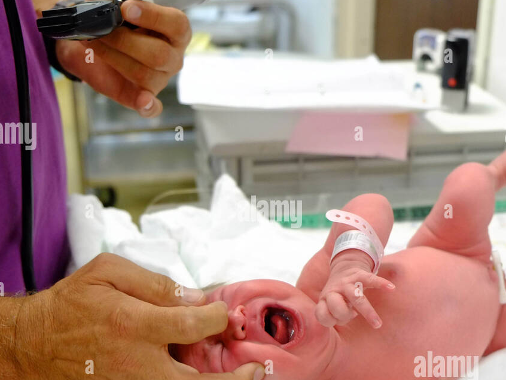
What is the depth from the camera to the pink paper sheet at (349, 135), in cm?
133.5
